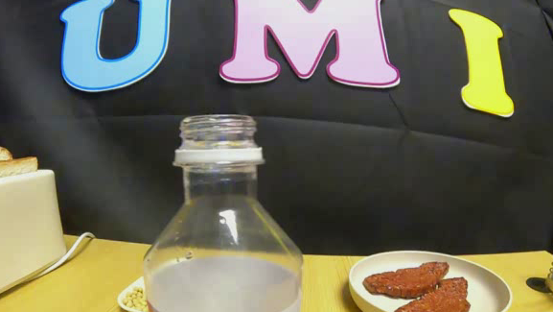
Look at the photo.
Of point (116, 304) and point (286, 223), the more remote from the camera is point (286, 223).
Point (197, 2) is at a depth of 0.57 m.
The actual distance between point (375, 167) and point (55, 145) is close to 0.67 m.
Point (179, 84) has a depth from the camera of 0.57 m.
Point (375, 167) appears at a camera distance of 0.55 m.
A straight line from point (179, 84) to point (116, 304) would be 0.45 m long.
